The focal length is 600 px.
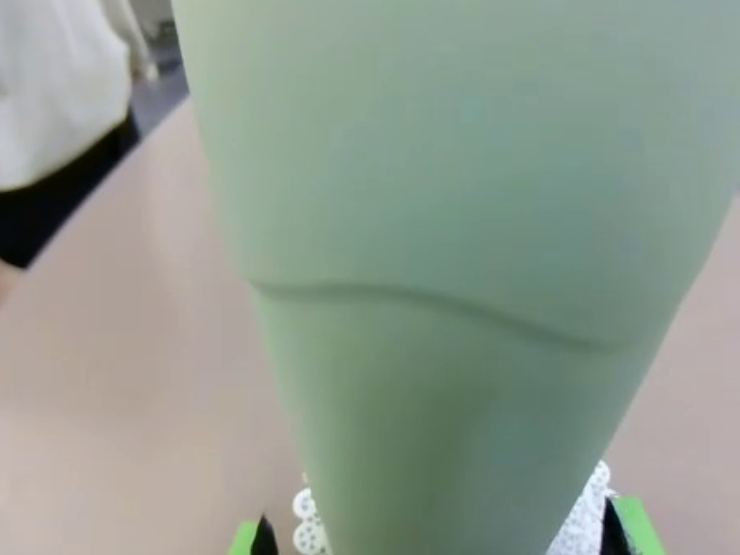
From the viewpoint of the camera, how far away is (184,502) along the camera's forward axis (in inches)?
6.68

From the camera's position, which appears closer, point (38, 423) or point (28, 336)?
point (38, 423)

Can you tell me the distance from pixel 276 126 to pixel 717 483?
0.588 feet

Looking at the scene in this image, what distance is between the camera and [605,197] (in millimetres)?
64

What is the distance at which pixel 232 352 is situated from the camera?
22.1cm

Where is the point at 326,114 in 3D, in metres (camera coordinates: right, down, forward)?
(-0.005, -0.018, 0.064)

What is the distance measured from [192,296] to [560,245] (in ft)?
0.678

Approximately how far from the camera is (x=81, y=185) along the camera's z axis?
55.3cm

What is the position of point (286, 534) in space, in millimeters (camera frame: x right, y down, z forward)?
(-25, 73, 161)

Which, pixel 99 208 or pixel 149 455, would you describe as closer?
pixel 149 455

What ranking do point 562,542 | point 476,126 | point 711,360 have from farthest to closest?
point 711,360
point 562,542
point 476,126

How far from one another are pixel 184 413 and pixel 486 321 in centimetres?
15.2

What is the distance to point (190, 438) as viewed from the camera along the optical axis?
18.9cm

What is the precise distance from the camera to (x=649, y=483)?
169mm

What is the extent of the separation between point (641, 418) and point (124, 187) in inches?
11.63

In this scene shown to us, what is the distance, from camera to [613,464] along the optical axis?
0.578 ft

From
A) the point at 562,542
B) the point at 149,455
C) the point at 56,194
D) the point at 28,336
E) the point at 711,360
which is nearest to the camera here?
the point at 562,542

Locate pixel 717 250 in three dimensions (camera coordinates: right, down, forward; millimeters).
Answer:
(176, -16, 271)

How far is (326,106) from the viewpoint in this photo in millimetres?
64

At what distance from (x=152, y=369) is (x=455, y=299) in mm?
172

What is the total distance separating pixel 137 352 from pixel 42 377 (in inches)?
1.65

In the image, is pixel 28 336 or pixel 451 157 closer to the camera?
pixel 451 157

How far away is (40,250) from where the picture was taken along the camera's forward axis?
0.526 metres
